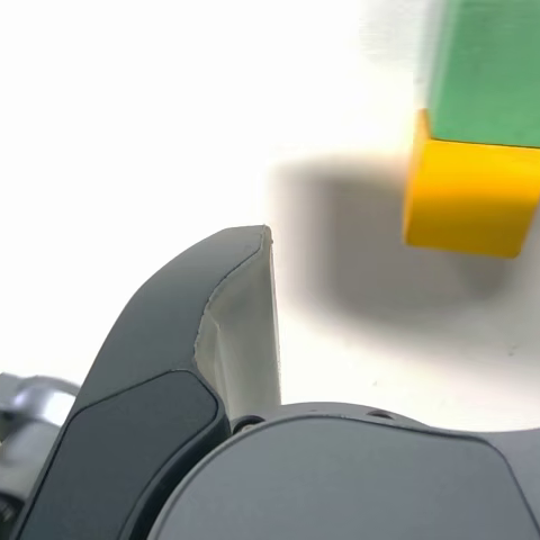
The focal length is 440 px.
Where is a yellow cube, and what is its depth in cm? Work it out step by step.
Location: (475, 200)
Opposite edges: (451, 251), (484, 145)
Apparent size = √((484 - 451)² + (251 - 145)²) = 111 px
Real size ≈ 3.9 cm
Distance = focal length · real size / apparent size = 440 · 3.9 / 111 = 15.5 cm
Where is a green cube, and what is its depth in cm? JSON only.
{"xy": [522, 72], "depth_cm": 12.2}
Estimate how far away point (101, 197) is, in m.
0.235
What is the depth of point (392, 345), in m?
0.242
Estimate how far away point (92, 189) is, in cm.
23.3
